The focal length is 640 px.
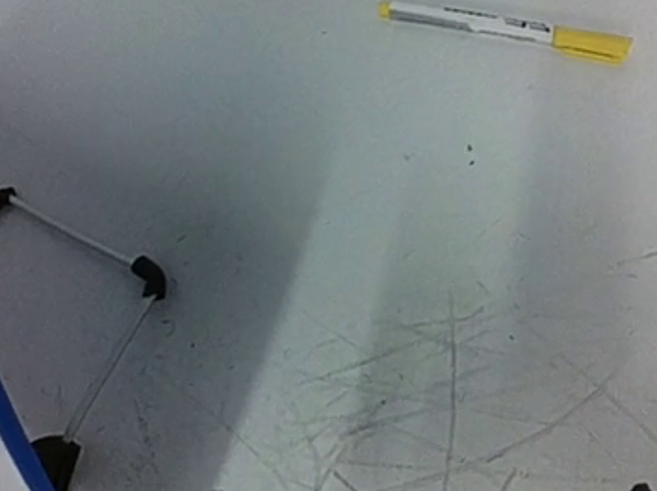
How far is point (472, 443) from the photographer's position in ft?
0.83

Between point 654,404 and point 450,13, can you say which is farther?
point 450,13

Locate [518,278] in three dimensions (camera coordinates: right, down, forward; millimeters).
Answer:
(84, 15, 274)

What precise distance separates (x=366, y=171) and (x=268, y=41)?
0.373 feet

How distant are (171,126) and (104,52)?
0.10m

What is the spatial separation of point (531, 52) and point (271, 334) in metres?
0.20

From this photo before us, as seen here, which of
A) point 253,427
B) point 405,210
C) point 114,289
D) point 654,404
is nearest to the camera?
point 654,404

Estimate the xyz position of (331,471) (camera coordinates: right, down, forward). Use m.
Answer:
(0.001, 0.097, 0.263)

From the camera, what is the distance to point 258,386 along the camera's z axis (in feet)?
0.94

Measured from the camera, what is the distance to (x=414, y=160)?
310 mm

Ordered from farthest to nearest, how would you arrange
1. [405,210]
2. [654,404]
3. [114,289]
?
[114,289] → [405,210] → [654,404]

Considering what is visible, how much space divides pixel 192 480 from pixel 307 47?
0.24 meters

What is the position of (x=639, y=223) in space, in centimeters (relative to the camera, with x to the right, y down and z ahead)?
(14.1, -1.0, 26.8)

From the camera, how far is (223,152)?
34.3cm

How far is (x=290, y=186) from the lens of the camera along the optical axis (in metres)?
0.32

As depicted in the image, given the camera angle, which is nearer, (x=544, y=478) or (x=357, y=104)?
(x=544, y=478)

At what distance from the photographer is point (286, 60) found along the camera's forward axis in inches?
14.04

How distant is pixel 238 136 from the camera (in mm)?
344

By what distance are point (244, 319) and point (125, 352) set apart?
0.07 m

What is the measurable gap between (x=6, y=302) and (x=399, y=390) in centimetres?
23.4

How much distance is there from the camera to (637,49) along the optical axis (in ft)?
0.99

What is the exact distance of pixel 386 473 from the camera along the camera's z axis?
257mm
